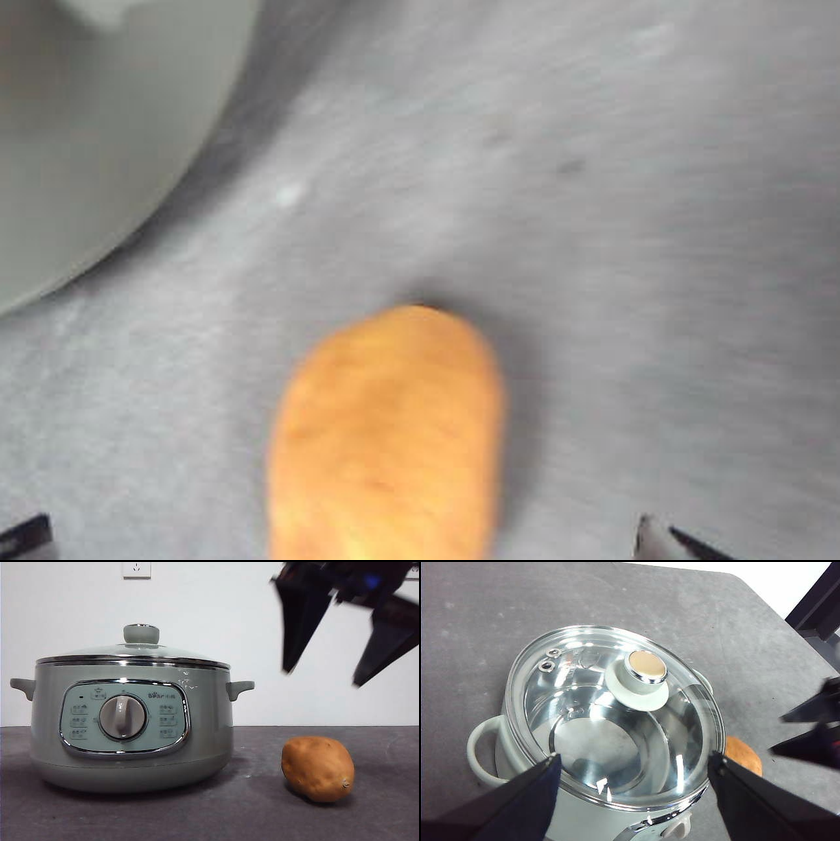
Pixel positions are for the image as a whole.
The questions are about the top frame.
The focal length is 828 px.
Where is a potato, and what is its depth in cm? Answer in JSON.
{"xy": [386, 483], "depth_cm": 20.3}
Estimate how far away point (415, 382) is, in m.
0.212
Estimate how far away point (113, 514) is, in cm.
26.1
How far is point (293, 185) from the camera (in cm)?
26.2
